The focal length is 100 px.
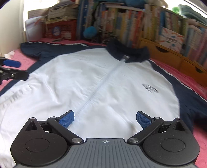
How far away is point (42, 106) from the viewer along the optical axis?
0.504ft

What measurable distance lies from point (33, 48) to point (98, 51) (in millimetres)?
400

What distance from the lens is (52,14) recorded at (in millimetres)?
443

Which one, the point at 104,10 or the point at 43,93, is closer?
the point at 43,93

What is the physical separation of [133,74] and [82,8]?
48.3 cm

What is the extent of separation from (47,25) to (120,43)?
58.6cm

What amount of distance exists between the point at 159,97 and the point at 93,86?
0.559 feet

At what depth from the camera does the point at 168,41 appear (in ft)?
1.14

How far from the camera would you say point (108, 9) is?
396 mm

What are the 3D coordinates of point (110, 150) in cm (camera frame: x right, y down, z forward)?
(0.2, 3.5, 4.7)

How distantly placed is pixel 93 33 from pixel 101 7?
0.17 m

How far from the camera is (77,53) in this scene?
1.180ft

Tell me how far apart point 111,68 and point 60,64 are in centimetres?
16.9

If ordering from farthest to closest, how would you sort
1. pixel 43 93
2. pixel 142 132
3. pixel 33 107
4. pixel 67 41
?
pixel 67 41 → pixel 43 93 → pixel 33 107 → pixel 142 132

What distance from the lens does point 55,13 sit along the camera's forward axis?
0.43m

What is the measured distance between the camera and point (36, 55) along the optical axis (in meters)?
0.34

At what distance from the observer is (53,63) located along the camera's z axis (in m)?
0.29

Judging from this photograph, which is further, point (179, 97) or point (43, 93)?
point (179, 97)

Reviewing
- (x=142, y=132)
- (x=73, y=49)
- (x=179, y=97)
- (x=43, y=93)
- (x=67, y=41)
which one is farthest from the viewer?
(x=67, y=41)

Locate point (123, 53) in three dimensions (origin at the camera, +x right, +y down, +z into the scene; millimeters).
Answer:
(80, -160, 416)

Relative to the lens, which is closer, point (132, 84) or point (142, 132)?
point (142, 132)

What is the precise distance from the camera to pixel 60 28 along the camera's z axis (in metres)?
0.52

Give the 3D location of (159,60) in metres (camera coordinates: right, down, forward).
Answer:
(0.266, -0.139, 0.411)
